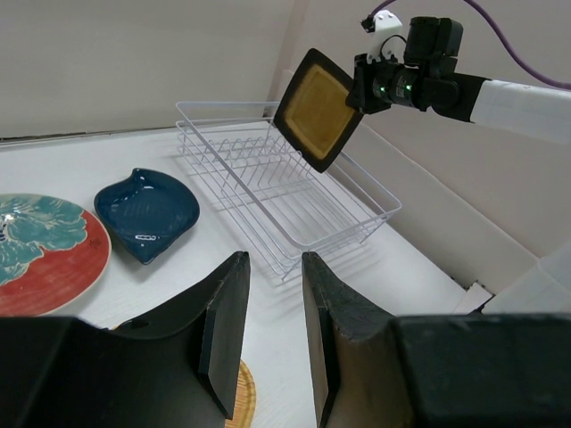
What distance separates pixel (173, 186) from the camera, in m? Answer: approx. 0.623 m
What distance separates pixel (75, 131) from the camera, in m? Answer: approx. 0.689 m
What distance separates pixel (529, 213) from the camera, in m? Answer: approx. 0.694 m
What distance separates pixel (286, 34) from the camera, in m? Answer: approx. 0.919 m
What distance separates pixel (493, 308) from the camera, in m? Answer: approx. 0.475 m
